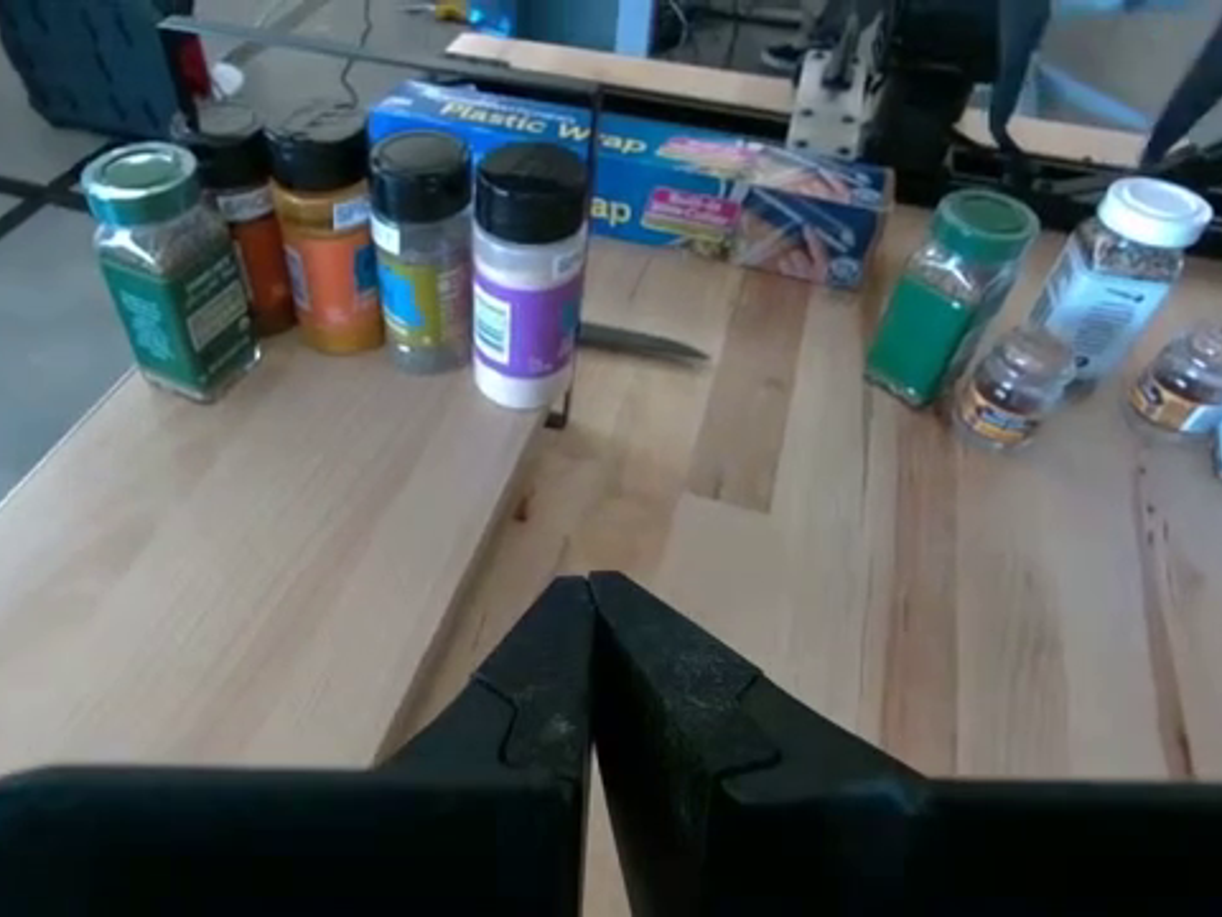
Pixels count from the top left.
If I'm looking through this camera, how far away is the green-lidded jar at (176, 284)? Measure in m. Reply in plain English. I'd estimate 0.340 meters.
To grasp the green-lidded jar at (176, 284), what opening width is needed? Measure in m. Reply in plain English. Approximately 0.053 meters.
Please estimate the real-world length of the green-lidded jar at (176, 284), taking its longest visible dimension. Measure in m. Reply in plain English. Around 0.110 meters long.
At what distance from the camera does the purple label at (528, 319) appear? Measure in m. Reply in plain English. 0.346 meters.
Checking: how far is the green-lidded jar at (176, 284) from the purple label at (528, 319)? Measure in m. Reply in plain English. Straight line: 0.146 meters.
